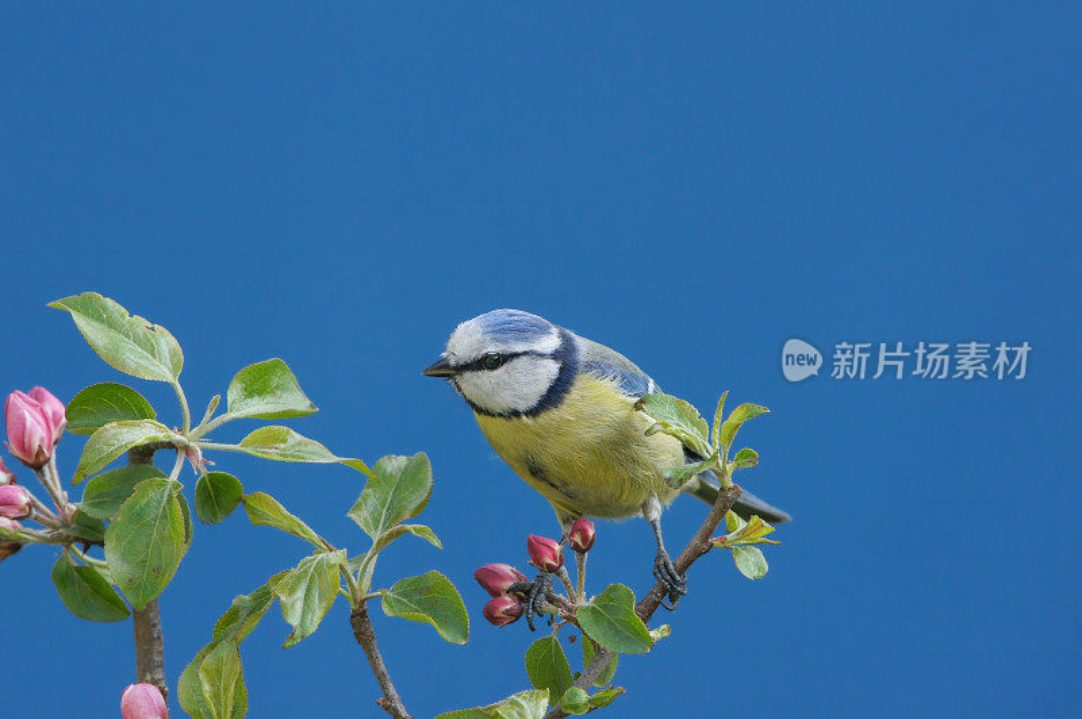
**How much distance separates the camera from the bird at [575, 429] in cm? Reply in plain English.**
The image puts the bird at [575, 429] at a depth of 31.3cm.

**Distance of the spot at pixel [426, 595] from the lens in cm? Reply in plain English.**
The image puts the spot at pixel [426, 595] at a depth of 24.5cm.

**Distance of the spot at pixel [495, 348] relative to the bird at [575, 429] in cm? Reply in plain English.**
The vector from the bird at [575, 429] to the spot at pixel [495, 348] has a length of 2.5cm.

**Checking: how far is the spot at pixel [495, 348] from my camera right now in cm? Reply in plain English.**
Seen from the camera, the spot at pixel [495, 348] lies at a depth of 30.3cm.

**I want to know how far the spot at pixel [520, 408] is from the spot at pixel [426, 595]. (Unit: cm) Reply in plain English.**
From the spot at pixel [520, 408] to the spot at pixel [426, 595] it is 7.5cm.

